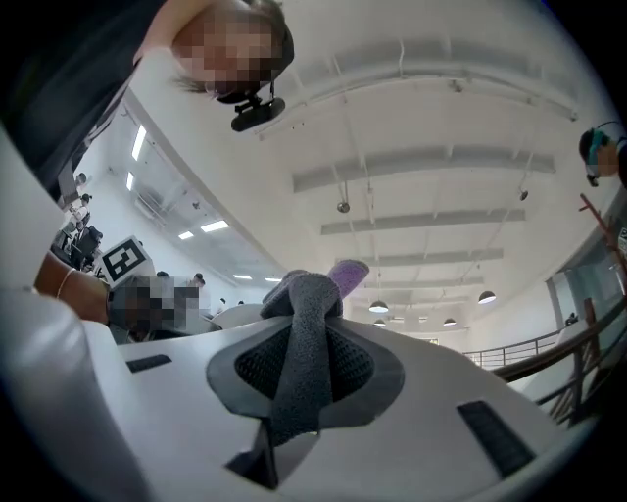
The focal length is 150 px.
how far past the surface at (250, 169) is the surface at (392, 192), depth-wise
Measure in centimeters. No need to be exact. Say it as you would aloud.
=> sixty-six centimetres
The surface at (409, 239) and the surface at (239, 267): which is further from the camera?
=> the surface at (239, 267)
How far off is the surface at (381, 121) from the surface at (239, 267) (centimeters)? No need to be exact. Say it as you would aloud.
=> eight hundred seventeen centimetres
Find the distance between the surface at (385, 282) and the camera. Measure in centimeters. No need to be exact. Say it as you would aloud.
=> five hundred forty-three centimetres
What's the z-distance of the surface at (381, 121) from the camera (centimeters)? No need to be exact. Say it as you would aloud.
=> one hundred sixty-five centimetres
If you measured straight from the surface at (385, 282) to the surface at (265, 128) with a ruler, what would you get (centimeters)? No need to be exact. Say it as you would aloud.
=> six hundred eight centimetres
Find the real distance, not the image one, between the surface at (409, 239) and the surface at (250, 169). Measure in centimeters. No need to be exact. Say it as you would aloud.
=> four hundred five centimetres
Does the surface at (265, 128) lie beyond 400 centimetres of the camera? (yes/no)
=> no
